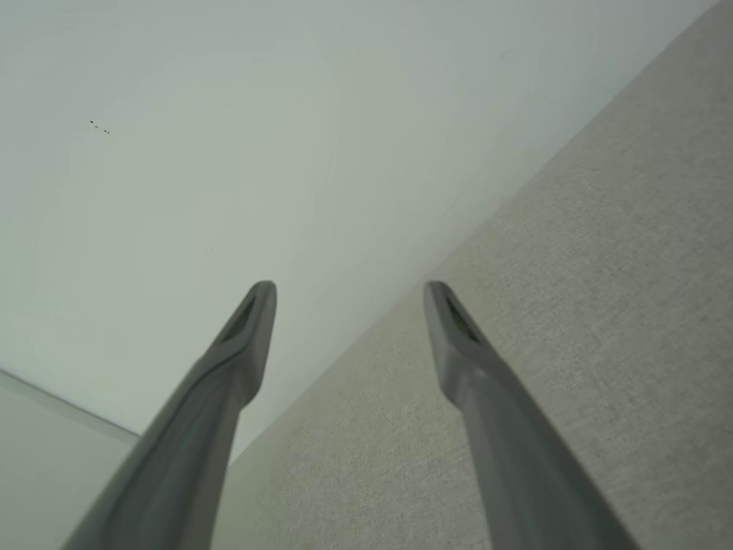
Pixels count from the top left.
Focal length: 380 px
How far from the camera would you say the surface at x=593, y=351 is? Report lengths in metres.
Around 0.221m.
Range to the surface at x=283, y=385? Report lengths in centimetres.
Looks like 86.1cm.
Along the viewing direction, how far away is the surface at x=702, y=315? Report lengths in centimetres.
Its depth is about 18.6cm.
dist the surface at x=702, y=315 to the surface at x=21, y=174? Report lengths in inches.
The distance is about 36.2in.
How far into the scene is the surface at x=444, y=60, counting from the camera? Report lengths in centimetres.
Its depth is about 51.0cm.
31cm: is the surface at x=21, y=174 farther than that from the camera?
yes
